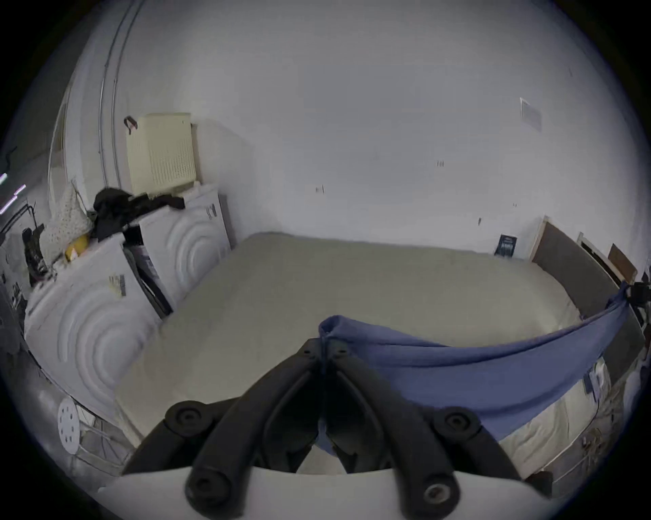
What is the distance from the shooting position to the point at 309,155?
904mm

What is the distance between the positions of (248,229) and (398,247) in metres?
0.946

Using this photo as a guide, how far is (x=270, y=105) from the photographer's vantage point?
77.5cm

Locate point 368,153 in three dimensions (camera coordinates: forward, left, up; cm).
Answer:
(85.4, -21.3, 53.7)

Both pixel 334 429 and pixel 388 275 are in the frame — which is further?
pixel 388 275

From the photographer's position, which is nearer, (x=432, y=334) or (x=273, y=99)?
(x=432, y=334)

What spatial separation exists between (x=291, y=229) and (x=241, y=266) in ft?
1.435

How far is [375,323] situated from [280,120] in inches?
40.97

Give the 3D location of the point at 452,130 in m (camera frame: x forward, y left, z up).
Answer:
(0.688, -0.643, 0.663)

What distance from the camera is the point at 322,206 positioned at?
1046mm

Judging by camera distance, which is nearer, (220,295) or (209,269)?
(220,295)

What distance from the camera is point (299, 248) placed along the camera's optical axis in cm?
95.2

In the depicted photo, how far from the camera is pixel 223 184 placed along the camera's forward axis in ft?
3.482

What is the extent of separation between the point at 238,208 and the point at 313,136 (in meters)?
0.652

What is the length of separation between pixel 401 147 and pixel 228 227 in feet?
3.904

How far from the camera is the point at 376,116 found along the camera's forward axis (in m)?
0.741

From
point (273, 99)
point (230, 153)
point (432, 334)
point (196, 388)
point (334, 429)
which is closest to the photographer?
point (334, 429)

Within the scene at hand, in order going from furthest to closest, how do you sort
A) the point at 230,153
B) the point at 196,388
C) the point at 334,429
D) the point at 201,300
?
the point at 230,153 > the point at 201,300 > the point at 196,388 > the point at 334,429

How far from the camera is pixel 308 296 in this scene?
0.665 metres

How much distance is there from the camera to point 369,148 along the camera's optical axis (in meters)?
0.837

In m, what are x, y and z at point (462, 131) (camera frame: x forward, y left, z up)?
(0.674, -0.704, 0.666)

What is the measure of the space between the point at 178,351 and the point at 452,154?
1429 mm

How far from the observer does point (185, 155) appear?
2.678 ft
